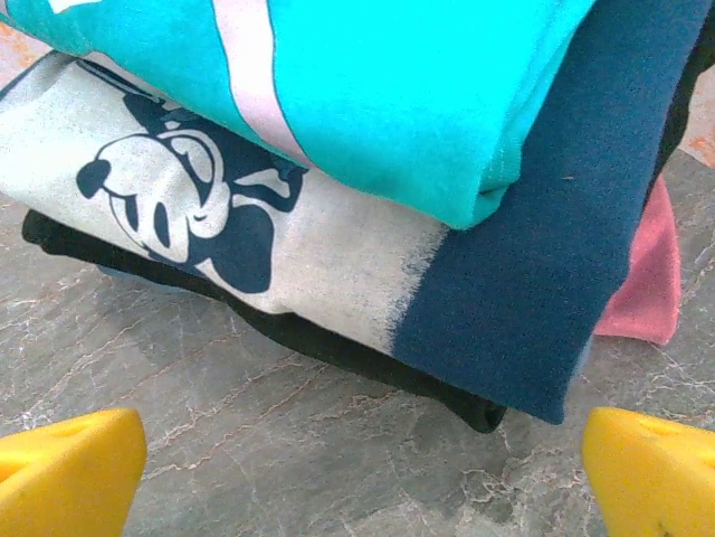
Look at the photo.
Please check if the fingers are aligned to the black garment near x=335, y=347 within 40mm. (Y/N) -> Y.
Please check if the fingers are aligned to the navy t-shirt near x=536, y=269 within 30mm. (Y/N) -> N.
30mm forward along the gripper axis — would that still leave it short of the black garment? (Y/N) -> Y.
How far does the hand need to go straight ahead to be even with the navy t-shirt? (Unit: mm) Roughly is fine. -> About 18mm.
